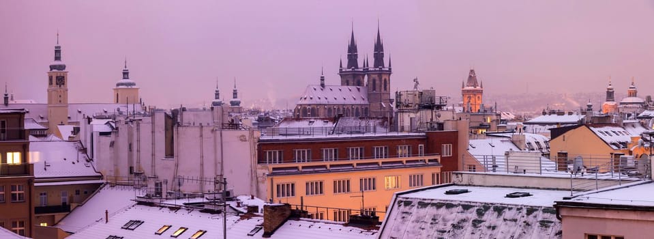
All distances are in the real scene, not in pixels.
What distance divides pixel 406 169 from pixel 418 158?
5.15ft

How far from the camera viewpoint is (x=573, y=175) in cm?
2767

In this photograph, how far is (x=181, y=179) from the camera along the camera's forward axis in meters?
56.9

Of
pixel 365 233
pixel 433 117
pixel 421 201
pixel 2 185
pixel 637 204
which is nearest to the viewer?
pixel 637 204

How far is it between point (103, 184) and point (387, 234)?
4364 cm

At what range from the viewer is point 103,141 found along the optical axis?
67.6 meters

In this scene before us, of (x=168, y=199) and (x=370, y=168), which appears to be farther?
(x=370, y=168)

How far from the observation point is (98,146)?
6806cm

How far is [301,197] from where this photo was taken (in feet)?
183

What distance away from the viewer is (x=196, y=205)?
41.6 m

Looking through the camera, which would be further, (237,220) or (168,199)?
(168,199)

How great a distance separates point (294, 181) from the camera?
2206 inches

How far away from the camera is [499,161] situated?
191 ft

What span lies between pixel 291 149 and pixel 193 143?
18.8 feet

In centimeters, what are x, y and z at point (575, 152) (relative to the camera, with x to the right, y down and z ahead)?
(1864, 248, 7400)

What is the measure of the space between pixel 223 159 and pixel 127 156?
450 inches

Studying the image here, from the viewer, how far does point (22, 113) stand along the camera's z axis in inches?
1726

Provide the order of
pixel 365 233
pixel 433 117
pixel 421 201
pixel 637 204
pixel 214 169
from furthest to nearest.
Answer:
pixel 433 117
pixel 214 169
pixel 365 233
pixel 421 201
pixel 637 204

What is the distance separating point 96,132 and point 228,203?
3136 centimetres

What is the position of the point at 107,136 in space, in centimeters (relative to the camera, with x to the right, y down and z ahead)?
(-1508, 119, 6769)

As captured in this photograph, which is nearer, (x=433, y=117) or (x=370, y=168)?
(x=370, y=168)

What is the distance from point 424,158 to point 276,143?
11.7m

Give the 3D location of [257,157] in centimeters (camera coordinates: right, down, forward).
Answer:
(-392, 213, 5556)
